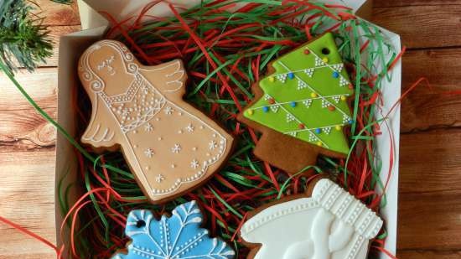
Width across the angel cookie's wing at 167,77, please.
2.1 centimetres.
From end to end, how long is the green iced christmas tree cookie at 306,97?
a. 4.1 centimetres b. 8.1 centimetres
b
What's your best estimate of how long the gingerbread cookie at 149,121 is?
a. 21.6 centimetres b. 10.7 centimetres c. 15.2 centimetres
b
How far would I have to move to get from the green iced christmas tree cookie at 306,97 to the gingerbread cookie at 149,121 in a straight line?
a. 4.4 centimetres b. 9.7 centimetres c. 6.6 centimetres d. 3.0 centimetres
b
